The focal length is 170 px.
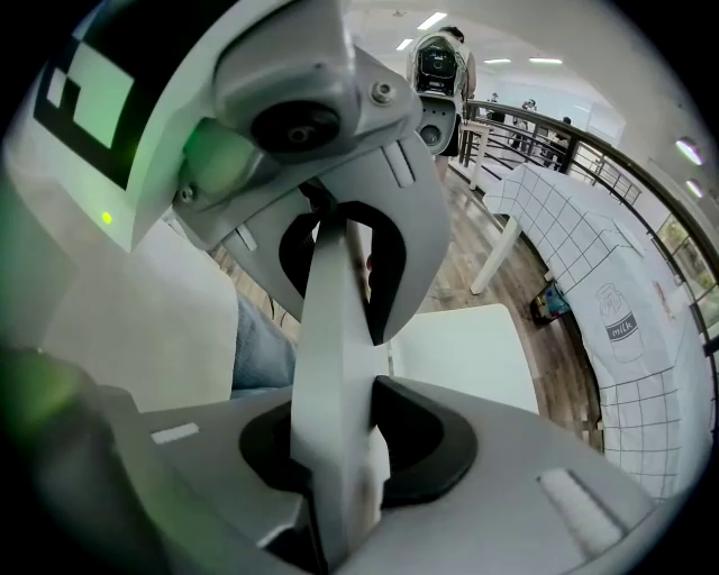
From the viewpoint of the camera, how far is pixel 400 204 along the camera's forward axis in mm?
69

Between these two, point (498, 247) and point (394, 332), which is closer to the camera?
point (394, 332)

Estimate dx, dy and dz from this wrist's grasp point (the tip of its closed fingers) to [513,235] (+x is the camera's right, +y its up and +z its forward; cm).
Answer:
(63.3, 28.1, 42.4)

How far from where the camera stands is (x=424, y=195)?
2.59 inches

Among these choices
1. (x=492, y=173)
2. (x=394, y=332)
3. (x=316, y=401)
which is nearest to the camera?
(x=316, y=401)

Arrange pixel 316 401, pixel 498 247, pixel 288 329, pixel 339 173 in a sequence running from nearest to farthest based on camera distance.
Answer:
pixel 316 401, pixel 339 173, pixel 498 247, pixel 288 329

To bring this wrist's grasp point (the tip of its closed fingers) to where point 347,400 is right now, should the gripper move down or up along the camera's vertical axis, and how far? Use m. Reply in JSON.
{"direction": "up", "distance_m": 0.021}

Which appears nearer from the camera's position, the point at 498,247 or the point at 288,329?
the point at 498,247

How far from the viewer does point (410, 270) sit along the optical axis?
0.089 metres

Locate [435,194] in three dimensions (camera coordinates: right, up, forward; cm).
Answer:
(3.3, 4.2, 6.5)

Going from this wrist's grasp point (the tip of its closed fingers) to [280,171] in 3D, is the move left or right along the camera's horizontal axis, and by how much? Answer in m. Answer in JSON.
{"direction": "left", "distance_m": 0.025}

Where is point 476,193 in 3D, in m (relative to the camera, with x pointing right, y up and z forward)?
(1.289, 1.076, 1.499)

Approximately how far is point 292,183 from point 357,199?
2.9 centimetres

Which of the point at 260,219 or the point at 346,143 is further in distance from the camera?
the point at 260,219

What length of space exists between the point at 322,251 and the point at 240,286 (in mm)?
1501

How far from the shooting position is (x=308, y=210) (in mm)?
72

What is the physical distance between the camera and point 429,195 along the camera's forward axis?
0.066m

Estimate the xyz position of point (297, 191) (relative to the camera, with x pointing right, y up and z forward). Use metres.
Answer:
(-0.028, 0.045, 0.067)

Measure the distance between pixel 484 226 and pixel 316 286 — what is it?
168.9 centimetres

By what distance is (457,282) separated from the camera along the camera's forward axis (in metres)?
0.984

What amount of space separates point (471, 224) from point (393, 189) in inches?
63.17

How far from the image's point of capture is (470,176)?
161.2 centimetres

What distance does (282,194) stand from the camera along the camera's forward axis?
0.217 feet

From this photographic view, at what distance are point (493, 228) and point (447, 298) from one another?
90.0cm

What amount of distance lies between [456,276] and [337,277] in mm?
1137

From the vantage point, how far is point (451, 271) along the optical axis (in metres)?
1.034

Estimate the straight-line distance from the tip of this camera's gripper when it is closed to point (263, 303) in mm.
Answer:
1213
